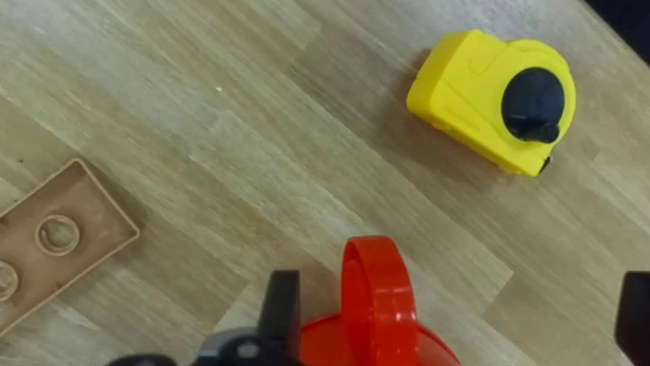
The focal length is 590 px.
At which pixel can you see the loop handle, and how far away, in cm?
(395, 322), 18.5 cm

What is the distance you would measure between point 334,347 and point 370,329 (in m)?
0.039

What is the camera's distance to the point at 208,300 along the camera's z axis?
26.4cm

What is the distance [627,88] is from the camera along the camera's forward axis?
0.286 meters

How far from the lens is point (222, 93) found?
26.2cm

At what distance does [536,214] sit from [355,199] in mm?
91

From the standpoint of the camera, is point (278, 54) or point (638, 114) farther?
point (638, 114)

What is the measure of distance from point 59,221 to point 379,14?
0.166m

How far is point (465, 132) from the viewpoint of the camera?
243 mm

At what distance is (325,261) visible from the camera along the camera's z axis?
0.270m

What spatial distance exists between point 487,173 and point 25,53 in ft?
0.684

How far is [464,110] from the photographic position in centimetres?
24.1

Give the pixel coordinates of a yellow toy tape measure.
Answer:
(472, 102)

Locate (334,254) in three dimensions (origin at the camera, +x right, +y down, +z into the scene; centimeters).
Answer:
(0.4, 3.3, 27.0)

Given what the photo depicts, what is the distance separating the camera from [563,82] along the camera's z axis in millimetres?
248

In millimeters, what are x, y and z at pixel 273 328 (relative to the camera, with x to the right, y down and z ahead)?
(-11, 31, 125)

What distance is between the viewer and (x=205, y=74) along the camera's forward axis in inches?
10.28

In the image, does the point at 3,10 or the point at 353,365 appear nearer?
the point at 353,365
